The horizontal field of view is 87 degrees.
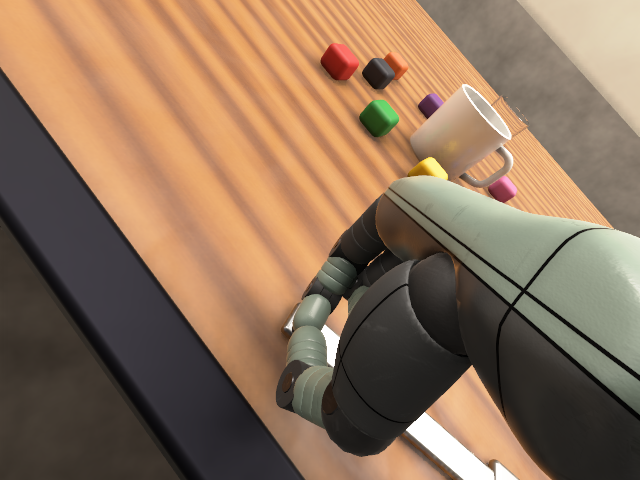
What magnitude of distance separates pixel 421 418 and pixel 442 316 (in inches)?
7.33

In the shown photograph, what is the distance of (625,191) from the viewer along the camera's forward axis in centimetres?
174.0

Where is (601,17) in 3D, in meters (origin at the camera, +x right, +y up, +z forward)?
(1.328, 1.049, 1.597)

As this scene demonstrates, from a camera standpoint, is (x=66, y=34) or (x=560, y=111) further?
(x=560, y=111)

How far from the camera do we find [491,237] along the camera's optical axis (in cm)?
8.2

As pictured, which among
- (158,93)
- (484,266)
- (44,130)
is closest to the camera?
(484,266)

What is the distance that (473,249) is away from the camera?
0.084 meters

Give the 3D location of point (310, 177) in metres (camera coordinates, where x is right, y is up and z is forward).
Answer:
(-0.009, 0.059, 0.318)

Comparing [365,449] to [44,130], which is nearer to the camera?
[365,449]

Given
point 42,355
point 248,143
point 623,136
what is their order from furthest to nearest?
point 623,136 > point 42,355 > point 248,143

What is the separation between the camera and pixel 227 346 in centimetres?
18.8

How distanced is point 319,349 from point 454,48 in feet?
4.965

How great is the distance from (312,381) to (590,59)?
88.30 inches

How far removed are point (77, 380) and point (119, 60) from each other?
0.803 metres

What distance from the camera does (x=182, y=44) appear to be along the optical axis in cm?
30.9

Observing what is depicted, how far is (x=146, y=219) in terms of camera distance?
0.200 m

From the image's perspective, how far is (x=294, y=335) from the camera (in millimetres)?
175

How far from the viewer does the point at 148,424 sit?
143mm

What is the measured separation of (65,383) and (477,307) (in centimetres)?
96.6

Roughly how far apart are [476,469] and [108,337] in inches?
9.96

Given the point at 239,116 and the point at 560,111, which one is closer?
the point at 239,116

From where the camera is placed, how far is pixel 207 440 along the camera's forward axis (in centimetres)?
14.9

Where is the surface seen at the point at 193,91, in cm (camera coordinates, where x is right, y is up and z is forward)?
(-10.6, 12.5, 28.4)
